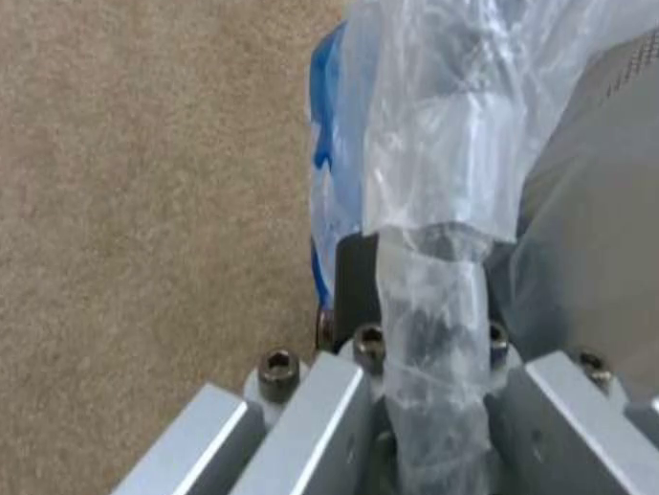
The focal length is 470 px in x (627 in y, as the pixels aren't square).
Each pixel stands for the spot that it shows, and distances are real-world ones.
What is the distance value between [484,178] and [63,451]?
0.36 m

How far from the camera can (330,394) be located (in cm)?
8.5

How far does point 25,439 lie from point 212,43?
0.932 ft

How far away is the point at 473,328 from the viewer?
0.09m

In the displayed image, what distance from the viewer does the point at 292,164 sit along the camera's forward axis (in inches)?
16.62

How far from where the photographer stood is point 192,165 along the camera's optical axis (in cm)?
40.5

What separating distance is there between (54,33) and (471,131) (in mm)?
436

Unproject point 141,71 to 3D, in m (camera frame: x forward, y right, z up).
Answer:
(0.415, -0.166, 0.117)

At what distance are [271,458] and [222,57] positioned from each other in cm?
40.2

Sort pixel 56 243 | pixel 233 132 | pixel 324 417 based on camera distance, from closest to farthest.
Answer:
pixel 324 417 < pixel 56 243 < pixel 233 132

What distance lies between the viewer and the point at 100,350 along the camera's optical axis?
14.39 inches

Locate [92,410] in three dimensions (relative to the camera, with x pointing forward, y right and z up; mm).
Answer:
(356, -177, -91)

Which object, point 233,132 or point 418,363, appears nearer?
point 418,363

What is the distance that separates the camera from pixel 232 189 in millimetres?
407

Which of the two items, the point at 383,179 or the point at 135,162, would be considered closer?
the point at 383,179

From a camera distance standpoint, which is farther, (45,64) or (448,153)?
(45,64)

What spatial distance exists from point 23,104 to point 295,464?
421mm

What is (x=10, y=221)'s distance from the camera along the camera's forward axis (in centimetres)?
37.2

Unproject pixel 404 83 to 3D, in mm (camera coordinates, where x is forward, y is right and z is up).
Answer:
(92, 15, 25)

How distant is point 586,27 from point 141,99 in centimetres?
38.8

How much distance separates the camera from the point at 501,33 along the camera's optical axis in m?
0.09

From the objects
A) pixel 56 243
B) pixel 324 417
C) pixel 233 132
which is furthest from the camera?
pixel 233 132

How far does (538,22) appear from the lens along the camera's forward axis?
8.8 cm
